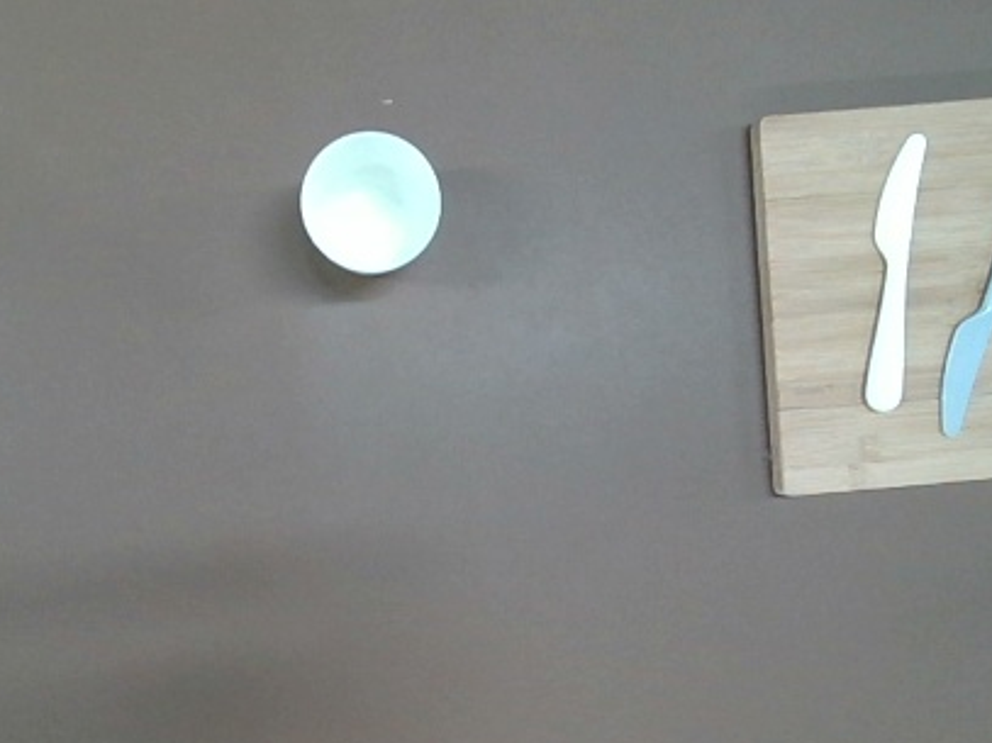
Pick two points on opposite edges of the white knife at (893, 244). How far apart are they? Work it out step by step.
Actual size ≈ 16.8 cm
Endpoints: (879, 410), (903, 143)
Size in pixels = sqrt((903 - 879)^2 + (410 - 143)^2) = 268 px
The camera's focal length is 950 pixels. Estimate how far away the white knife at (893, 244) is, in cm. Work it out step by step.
Distance = focal length * actual size / size in pixels = 950 * 16.8 / 268 = 59.6 cm
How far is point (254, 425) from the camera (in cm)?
60.0
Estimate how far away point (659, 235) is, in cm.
60.0
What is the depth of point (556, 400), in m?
0.604
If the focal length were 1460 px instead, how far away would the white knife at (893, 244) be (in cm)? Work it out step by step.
Distance = focal length * actual size / size in pixels = 1460 * 16.8 / 268 = 91.5 cm
